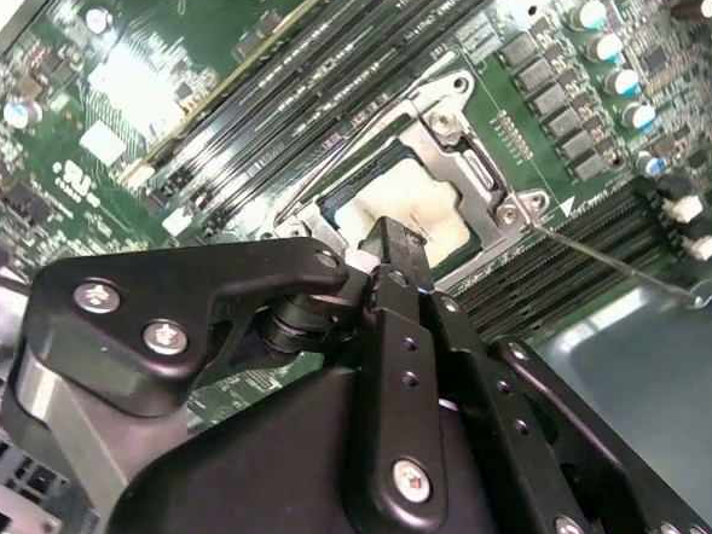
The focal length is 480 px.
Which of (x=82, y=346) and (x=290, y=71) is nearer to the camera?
(x=82, y=346)

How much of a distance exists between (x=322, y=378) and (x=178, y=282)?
1.16 inches

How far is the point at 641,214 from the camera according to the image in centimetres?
19.0

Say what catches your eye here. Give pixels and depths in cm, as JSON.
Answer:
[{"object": "cpu", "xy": [432, 221], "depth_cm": 18.7}]

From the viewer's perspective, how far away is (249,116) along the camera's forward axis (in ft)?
0.567

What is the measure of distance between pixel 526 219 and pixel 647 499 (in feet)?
0.406

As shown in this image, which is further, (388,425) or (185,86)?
(185,86)

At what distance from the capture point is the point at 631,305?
0.210 meters

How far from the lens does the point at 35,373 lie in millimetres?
68

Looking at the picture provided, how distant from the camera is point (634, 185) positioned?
0.184m

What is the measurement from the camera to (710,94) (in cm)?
17.4

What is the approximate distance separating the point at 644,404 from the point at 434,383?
13.4 cm

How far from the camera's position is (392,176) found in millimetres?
179

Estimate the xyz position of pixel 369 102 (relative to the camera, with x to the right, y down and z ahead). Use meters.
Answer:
(0.005, -0.059, 0.172)

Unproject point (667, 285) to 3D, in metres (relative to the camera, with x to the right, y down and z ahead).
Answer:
(0.134, 0.008, 0.202)

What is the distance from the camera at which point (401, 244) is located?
0.508 ft

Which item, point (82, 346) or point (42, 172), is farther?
point (42, 172)

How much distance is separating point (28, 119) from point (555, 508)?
20.3 centimetres
